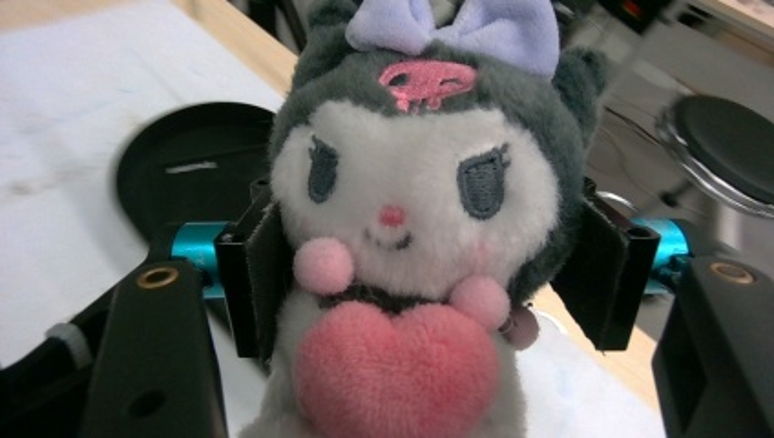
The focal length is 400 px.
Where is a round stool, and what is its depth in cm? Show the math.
Position in the image: (716, 134)
Edge pixels: (697, 96), (762, 216)
Apparent size = √((762 - 697)² + (216 - 96)²) = 136 px
Real size ≈ 28.8 cm
Depth = focal length × real size / apparent size = 400 × 28.8 / 136 = 84.7 cm
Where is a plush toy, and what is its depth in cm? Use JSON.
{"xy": [417, 241], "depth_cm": 7.8}
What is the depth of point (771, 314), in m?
0.060
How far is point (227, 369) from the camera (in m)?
0.262
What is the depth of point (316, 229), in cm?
8.4
